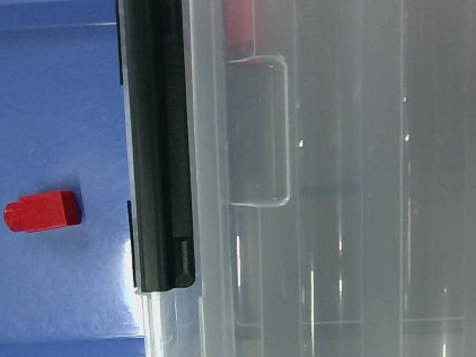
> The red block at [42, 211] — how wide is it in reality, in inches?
Somewhere near 1.2 inches.
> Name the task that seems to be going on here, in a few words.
Possibly picking up a small object.
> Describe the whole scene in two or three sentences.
A small red object lies on a blue surface at the left. A black vertical strip runs beside it, and a large translucent plastic panel or bin fills the right side. Something reddish shows through the plastic near the top.
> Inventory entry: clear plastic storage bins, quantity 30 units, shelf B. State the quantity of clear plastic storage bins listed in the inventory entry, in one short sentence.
The entry lists 30 units.
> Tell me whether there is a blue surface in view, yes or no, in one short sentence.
Yes, there is a blue surface on the left.
